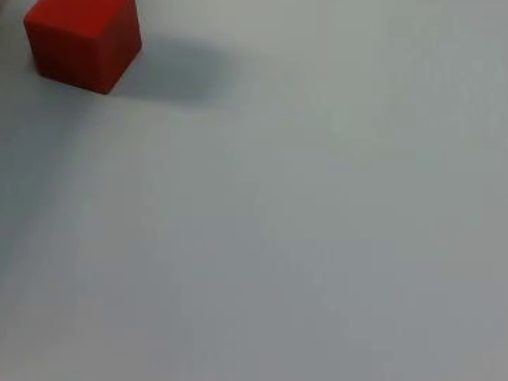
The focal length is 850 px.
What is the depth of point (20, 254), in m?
0.450
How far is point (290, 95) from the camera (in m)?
0.534
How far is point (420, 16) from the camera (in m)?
0.587
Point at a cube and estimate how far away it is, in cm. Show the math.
Position in the image: (81, 25)
Opposite edges: (26, 18), (140, 46)
Span in pixels = √((140 - 26)² + (46 - 18)²) = 117 px
True span ≈ 7.3 cm
Depth = focal length × true span / span in pixels = 850 × 7.3 / 117 = 53.0 cm
